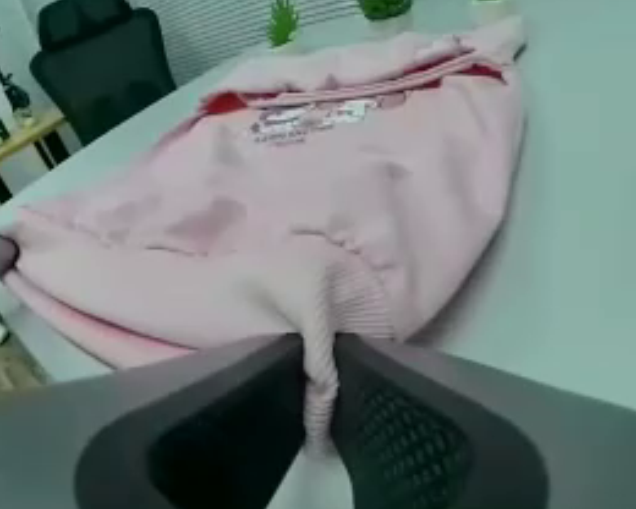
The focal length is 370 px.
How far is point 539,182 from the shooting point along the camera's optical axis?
0.601ft

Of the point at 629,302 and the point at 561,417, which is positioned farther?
the point at 629,302

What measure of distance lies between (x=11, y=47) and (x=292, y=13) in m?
2.753

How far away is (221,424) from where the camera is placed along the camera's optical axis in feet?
0.268

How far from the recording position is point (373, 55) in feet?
1.186

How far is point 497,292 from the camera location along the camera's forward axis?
0.492 ft

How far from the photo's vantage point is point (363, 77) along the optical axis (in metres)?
0.346

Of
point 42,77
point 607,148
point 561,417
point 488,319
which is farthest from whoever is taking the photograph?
point 42,77

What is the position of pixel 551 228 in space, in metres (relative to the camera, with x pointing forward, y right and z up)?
(0.160, 0.111, 0.008)

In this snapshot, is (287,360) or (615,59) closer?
(287,360)

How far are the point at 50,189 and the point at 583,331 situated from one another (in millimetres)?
606

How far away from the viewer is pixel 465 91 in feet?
0.831

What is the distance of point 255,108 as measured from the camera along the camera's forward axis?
0.416 meters

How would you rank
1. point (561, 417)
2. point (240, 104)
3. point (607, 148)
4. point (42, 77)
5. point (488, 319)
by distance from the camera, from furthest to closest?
point (42, 77) → point (240, 104) → point (607, 148) → point (488, 319) → point (561, 417)

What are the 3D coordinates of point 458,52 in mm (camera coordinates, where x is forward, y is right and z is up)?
(299, 135, 185)

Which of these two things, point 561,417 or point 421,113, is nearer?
point 561,417

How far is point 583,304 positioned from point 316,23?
1103 millimetres

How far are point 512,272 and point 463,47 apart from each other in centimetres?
25.9

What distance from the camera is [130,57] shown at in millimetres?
1178

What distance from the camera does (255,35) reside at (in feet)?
3.697

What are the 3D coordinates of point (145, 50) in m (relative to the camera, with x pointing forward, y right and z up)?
(1.192, -0.675, 0.748)

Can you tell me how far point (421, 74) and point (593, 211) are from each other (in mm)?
222

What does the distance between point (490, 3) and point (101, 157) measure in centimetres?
59.4
